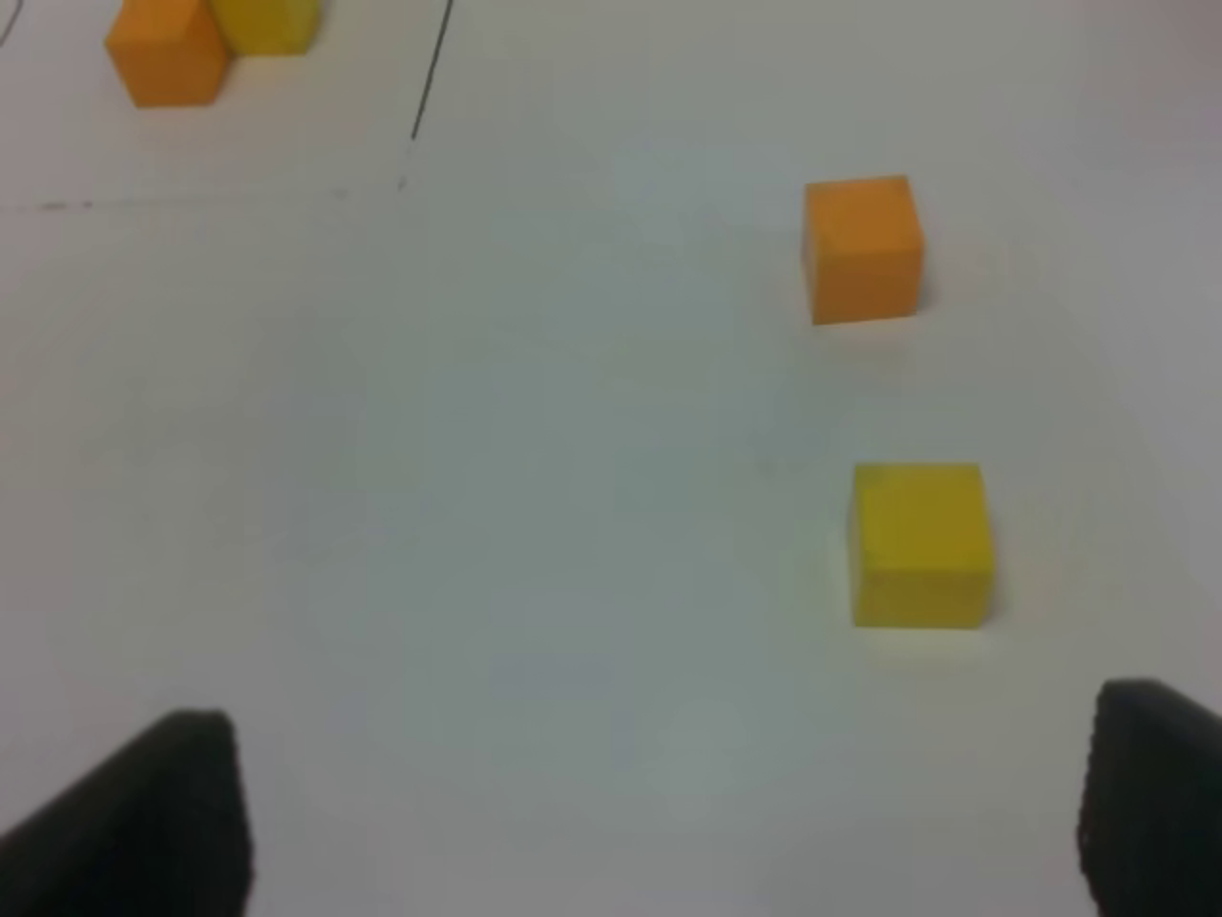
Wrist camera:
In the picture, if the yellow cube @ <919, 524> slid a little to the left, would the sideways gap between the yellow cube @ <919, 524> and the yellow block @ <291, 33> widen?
No
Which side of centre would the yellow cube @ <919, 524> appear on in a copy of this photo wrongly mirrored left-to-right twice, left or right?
Right
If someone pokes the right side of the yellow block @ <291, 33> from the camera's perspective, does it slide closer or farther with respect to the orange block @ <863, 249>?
Farther
